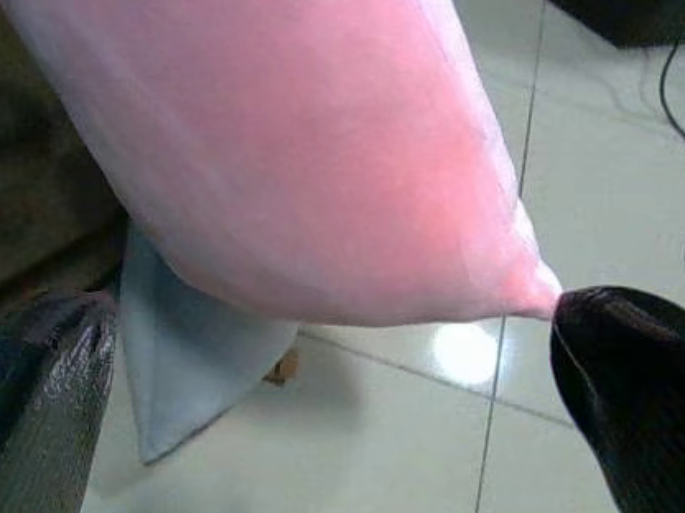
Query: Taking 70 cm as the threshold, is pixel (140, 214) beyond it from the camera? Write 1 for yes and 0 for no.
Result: 0
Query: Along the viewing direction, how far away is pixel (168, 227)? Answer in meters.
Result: 0.307 m
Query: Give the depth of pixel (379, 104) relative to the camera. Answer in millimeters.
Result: 251 mm
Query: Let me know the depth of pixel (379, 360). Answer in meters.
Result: 0.822 m
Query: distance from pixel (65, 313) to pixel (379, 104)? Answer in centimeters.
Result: 18.5 cm
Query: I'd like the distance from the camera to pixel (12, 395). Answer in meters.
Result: 0.065 m
